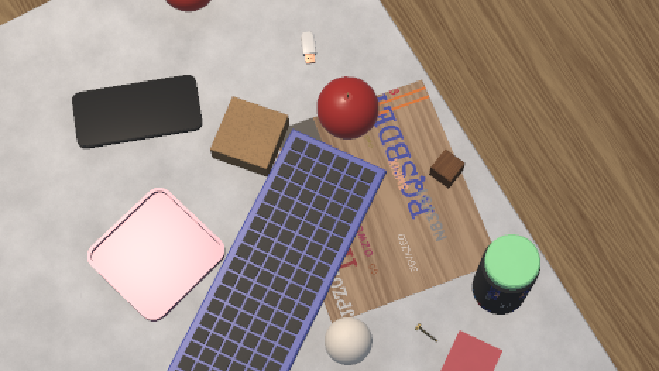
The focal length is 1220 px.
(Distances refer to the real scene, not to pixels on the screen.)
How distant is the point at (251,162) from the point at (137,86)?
The point at (137,86) and the point at (251,162) are 0.6 ft apart.
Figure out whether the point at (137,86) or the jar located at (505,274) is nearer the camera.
The nearer to the camera, of the jar located at (505,274) and the point at (137,86), is the jar located at (505,274).
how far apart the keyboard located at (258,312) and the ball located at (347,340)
Taking depth into account, the keyboard located at (258,312) and the ball located at (347,340) are 0.4 ft apart.
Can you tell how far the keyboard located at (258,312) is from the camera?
In this image, the depth of the keyboard located at (258,312) is roughly 4.8 ft.
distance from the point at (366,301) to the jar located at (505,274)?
The 3D distance between the point at (366,301) and the jar located at (505,274) comes to 0.7 ft.
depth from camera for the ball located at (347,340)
The ball located at (347,340) has a depth from the camera of 4.6 ft.
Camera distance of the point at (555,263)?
From where the picture was taken, the point at (555,263) is about 7.8 ft away.
